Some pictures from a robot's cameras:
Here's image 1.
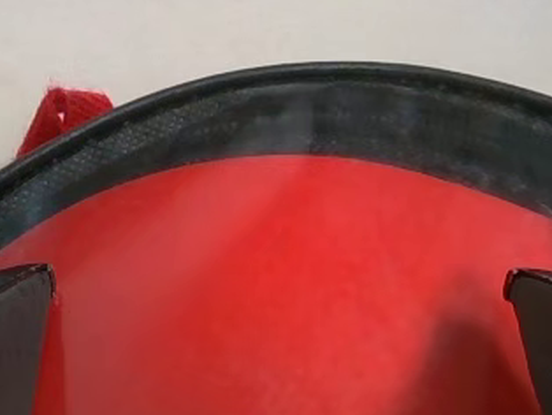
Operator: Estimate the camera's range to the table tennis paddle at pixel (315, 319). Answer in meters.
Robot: Approx. 0.109 metres
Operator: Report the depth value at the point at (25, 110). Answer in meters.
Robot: Approx. 0.142 metres
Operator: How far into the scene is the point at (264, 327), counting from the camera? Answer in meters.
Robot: Approx. 0.107 metres
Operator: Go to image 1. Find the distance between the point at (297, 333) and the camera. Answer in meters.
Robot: Approx. 0.107 metres
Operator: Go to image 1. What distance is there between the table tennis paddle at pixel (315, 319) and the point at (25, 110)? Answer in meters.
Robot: Approx. 0.077 metres
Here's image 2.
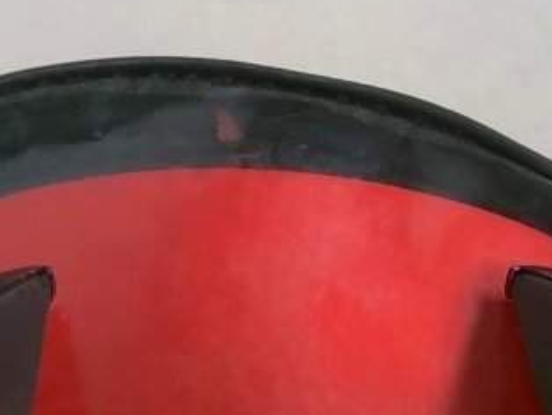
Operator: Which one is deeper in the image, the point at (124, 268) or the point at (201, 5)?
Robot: The point at (201, 5)
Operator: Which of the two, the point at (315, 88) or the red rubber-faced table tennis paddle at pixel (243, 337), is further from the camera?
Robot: The point at (315, 88)
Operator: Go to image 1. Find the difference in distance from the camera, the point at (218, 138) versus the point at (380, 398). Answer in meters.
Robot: Approx. 0.023 metres
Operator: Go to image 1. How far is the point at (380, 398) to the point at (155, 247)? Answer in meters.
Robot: Approx. 0.042 metres
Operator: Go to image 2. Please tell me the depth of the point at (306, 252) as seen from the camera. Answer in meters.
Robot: Approx. 0.112 metres
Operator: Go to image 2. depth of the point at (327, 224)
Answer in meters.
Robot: Approx. 0.114 metres
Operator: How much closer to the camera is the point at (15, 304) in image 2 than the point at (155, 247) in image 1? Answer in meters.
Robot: 0.025 metres
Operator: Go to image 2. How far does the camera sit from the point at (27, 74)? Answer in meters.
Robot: Approx. 0.124 metres
